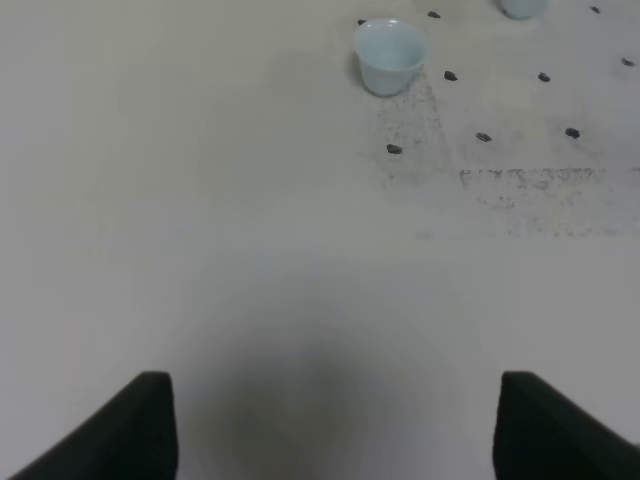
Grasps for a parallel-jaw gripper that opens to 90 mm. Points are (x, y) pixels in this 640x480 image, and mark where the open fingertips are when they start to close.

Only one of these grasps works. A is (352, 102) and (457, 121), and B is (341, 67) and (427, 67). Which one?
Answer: B

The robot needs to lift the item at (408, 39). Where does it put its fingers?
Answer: [[336, 63], [435, 83]]

